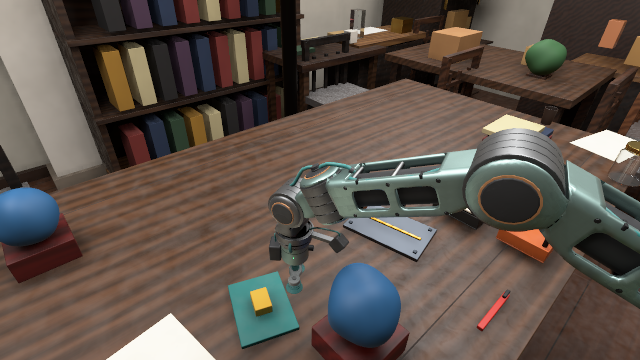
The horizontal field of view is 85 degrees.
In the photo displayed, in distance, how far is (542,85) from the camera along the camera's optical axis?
2102mm

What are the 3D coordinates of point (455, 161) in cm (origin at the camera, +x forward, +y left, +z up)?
(41.5, -16.2, 2.2)

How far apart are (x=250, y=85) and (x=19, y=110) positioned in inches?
59.44

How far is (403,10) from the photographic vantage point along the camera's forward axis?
3650 millimetres

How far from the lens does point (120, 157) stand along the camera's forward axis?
2.687m

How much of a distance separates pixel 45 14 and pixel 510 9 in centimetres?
414.2

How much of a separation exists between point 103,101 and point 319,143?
1.762 m

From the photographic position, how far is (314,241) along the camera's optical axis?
3.033 ft

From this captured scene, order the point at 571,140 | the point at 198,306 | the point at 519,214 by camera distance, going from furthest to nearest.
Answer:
the point at 571,140, the point at 198,306, the point at 519,214

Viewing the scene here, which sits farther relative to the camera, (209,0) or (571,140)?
(209,0)

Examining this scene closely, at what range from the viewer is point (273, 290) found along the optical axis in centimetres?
77.7

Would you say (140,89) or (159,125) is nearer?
(140,89)

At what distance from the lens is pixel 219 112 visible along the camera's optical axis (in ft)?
8.514

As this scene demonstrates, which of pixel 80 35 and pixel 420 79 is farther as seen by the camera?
pixel 420 79

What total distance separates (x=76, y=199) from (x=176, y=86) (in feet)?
5.179

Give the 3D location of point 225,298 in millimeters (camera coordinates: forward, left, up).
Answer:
(769, 209, -262)

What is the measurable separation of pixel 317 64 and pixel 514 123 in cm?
141.4

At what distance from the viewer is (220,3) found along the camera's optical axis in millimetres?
2369

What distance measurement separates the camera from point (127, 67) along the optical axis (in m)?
2.169

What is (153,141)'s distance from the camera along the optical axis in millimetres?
2349

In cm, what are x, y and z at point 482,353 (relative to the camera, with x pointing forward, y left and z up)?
(67.5, -31.5, -33.7)

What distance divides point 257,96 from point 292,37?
2.422ft

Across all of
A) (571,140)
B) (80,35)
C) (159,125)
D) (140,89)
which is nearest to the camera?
(571,140)
